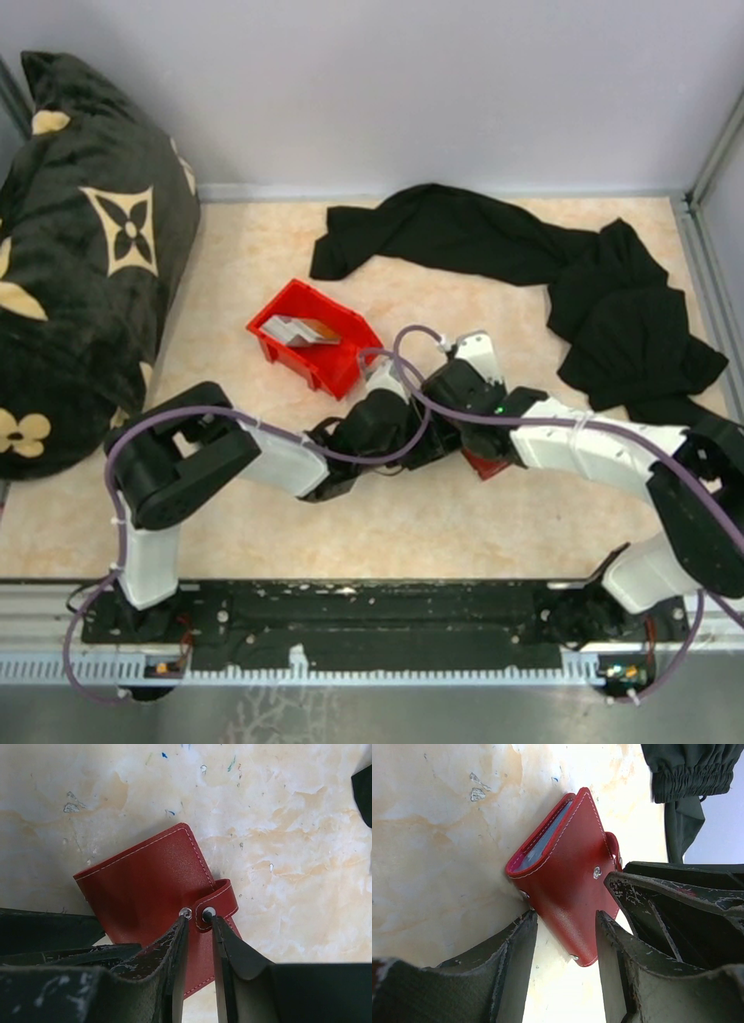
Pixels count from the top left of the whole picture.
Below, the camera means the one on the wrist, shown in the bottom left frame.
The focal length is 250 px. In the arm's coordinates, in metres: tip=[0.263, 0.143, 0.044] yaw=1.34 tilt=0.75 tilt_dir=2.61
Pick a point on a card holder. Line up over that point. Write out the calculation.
Card holder: pixel (147, 890)
Where the gripper would land: (199, 918)
Error right in the picture ≈ -0.030 m
Error up in the picture ≈ 0.018 m
Picture right, in the arm's axes = (cos(yaw), sin(yaw)) = (cos(1.34), sin(1.34)) = (0.229, 0.973)
Picture up, in the arm's axes = (-sin(yaw), cos(yaw)) = (-0.973, 0.229)
Move = error right · picture right + error up · picture up = -0.030 · (0.229, 0.973) + 0.018 · (-0.973, 0.229) = (-0.024, -0.025) m
Goal = tip + move = (0.263, 0.143) + (-0.024, -0.025) = (0.239, 0.118) m
Distance to move = √((-0.024)² + (-0.025)²) = 0.035 m
Lined up before moving (within 0.02 m)? 0.035 ≥ 0.02, so no
